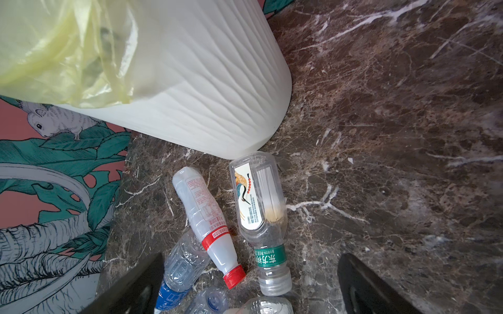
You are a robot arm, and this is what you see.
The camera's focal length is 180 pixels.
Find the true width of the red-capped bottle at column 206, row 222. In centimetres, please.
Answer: around 5.1 centimeters
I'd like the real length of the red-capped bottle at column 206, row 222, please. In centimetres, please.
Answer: around 19.6 centimeters
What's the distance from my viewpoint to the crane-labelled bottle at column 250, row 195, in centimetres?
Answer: around 22.2 centimeters
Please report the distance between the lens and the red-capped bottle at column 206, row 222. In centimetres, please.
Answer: around 27.4 centimeters
